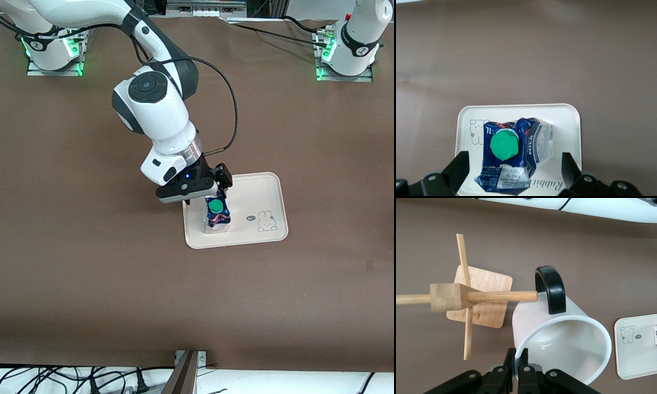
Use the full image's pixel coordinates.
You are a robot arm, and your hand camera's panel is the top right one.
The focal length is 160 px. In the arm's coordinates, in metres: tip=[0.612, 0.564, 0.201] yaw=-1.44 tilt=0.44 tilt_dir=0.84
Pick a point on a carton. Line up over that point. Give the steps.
Carton: at (514, 163)
Going straight down, the gripper lands at: (519, 155)
Offset right in the image: about -0.006 m
Offset up in the image: about -0.009 m
Image right, in the arm's axes = (cos(yaw), sin(yaw)) = (cos(-1.44), sin(-1.44)) = (0.130, -0.991)
Image up, in the arm's axes = (-sin(yaw), cos(yaw)) = (0.991, 0.130)
Move = offset right * image right + offset up * image up = -0.006 * (0.130, -0.991) + (-0.009) * (0.991, 0.130) = (-0.010, 0.005) m
New position = tip + move = (0.612, 0.564) + (-0.010, 0.005) = (0.602, 0.569) m
Distance to move = sqrt((-0.010)^2 + 0.005^2) = 0.011 m
Already lined up (within 0.02 m)? 0.011 < 0.02, so yes
